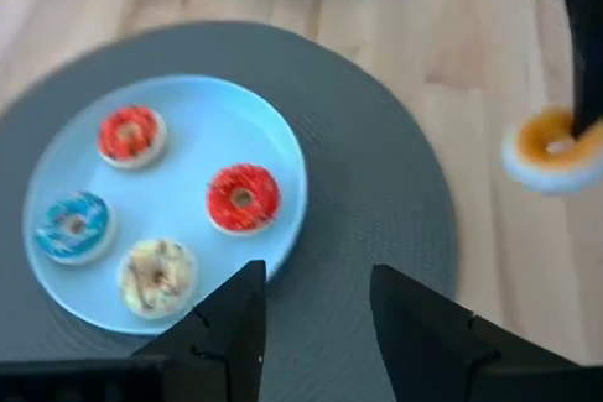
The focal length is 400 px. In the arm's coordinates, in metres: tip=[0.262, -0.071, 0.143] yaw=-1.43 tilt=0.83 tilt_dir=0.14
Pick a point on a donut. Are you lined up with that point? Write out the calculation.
Donut: pixel (556, 151)
Spot straight below the gripper: (307, 350)
Error right in the picture ≈ 0.106 m
Error up in the picture ≈ 0.068 m
Picture right, in the arm's axes = (cos(yaw), sin(yaw)) = (cos(-1.43), sin(-1.43)) = (0.140, -0.990)
Picture up, in the arm's axes = (-sin(yaw), cos(yaw)) = (0.990, 0.140)
Move = error right * picture right + error up * picture up = 0.106 * (0.140, -0.990) + 0.068 * (0.990, 0.140) = (0.082, -0.095) m
New position = tip + move = (0.262, -0.071) + (0.082, -0.095) = (0.344, -0.166) m
Distance to move = sqrt(0.082^2 + (-0.095)^2) = 0.125 m
Lined up (within 0.02 m)? 0.125 >= 0.02, so no
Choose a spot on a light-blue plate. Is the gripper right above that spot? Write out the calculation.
Light-blue plate: pixel (260, 120)
Spot straight below the gripper: (307, 350)
Error right in the picture ≈ -0.030 m
Error up in the picture ≈ 0.152 m
Picture right, in the arm's axes = (cos(yaw), sin(yaw)) = (cos(-1.43), sin(-1.43)) = (0.140, -0.990)
Picture up, in the arm's axes = (-sin(yaw), cos(yaw)) = (0.990, 0.140)
Move = error right * picture right + error up * picture up = -0.030 * (0.140, -0.990) + 0.152 * (0.990, 0.140) = (0.146, 0.051) m
New position = tip + move = (0.262, -0.071) + (0.146, 0.051) = (0.408, -0.020) m
Distance to move = sqrt(0.146^2 + 0.051^2) = 0.155 m
Lined up (within 0.02 m)? 0.155 >= 0.02, so no
